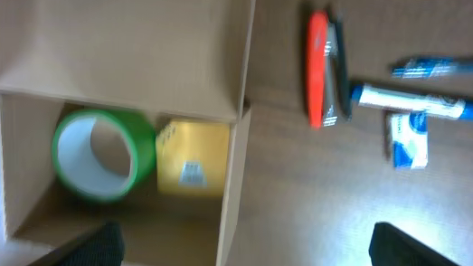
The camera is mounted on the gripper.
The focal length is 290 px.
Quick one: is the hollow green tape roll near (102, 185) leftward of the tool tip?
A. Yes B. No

A. Yes

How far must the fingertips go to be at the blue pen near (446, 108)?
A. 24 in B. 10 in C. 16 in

B. 10 in

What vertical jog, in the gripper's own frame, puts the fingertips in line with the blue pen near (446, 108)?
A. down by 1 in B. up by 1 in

A. down by 1 in

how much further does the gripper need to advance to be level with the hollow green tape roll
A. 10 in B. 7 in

B. 7 in

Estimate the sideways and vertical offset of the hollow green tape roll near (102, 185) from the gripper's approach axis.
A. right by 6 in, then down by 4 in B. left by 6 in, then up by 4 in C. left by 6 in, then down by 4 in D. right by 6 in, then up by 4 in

C. left by 6 in, then down by 4 in

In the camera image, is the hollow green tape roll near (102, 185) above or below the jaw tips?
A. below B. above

B. above

